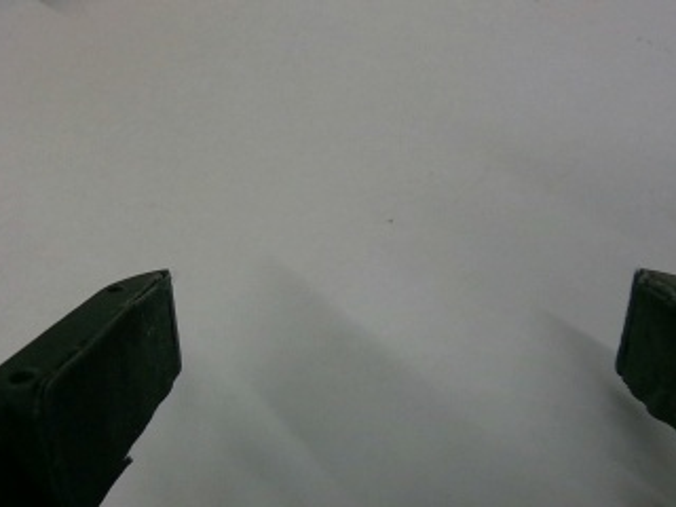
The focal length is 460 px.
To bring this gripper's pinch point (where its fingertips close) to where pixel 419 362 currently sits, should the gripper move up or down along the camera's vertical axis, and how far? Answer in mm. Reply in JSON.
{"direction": "down", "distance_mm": 17}

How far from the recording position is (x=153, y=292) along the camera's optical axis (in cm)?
8.3

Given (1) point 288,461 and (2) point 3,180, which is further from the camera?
(2) point 3,180

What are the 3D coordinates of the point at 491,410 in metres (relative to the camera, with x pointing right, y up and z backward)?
(0.034, -0.035, -0.101)

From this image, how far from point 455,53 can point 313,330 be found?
0.377 ft

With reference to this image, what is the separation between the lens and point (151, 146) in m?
0.165

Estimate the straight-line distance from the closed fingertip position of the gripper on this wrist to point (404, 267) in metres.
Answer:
0.013

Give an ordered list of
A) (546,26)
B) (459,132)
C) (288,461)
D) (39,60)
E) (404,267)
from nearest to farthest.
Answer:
(288,461), (404,267), (459,132), (546,26), (39,60)

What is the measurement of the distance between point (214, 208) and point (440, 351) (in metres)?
0.082

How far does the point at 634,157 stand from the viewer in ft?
0.423

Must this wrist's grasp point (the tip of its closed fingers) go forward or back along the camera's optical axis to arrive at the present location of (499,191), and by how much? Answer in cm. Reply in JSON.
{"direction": "forward", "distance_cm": 1.9}

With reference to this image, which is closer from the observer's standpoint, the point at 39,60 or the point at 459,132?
the point at 459,132

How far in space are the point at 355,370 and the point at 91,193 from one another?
11.1 centimetres

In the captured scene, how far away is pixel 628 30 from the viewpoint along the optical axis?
158 millimetres

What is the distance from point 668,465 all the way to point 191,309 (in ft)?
0.384

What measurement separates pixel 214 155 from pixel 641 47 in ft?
0.492

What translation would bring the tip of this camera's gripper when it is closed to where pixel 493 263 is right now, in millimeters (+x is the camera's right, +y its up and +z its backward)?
(28, 6, -7)

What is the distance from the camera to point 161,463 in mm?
107

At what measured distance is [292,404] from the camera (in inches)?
4.29

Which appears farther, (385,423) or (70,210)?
(70,210)

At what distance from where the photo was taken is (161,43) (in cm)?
20.0

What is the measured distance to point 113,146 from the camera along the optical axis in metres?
0.168

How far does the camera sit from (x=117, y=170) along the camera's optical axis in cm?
16.1

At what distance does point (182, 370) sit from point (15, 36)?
20.5cm

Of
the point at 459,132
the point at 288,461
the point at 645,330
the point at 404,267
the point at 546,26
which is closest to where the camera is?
the point at 645,330

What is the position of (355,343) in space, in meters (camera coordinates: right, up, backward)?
(0.005, -0.022, -0.114)

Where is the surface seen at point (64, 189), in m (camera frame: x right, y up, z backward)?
(-0.095, 0.022, -0.161)
